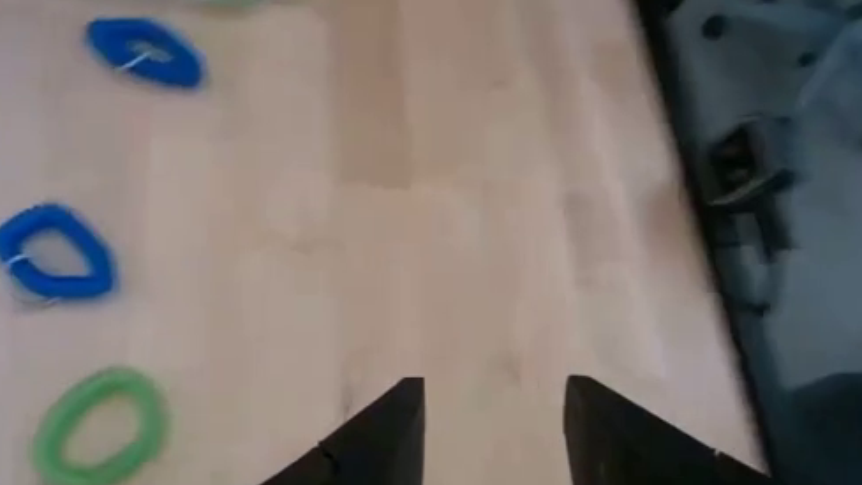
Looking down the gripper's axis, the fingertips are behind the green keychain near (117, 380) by 12.7 centimeters.
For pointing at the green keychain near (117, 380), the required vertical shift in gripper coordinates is down.
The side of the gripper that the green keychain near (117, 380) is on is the left.
